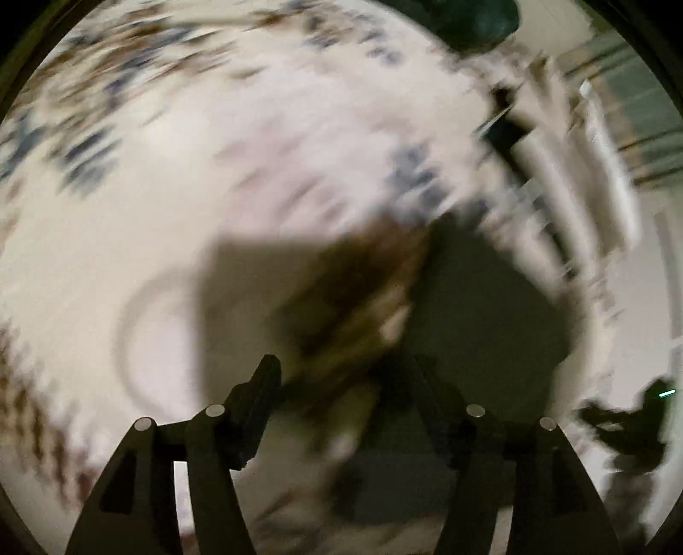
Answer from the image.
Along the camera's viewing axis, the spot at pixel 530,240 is 0.290 m out.
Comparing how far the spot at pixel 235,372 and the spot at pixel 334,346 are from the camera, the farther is the spot at pixel 334,346.
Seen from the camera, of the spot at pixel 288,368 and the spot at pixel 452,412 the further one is the spot at pixel 288,368.
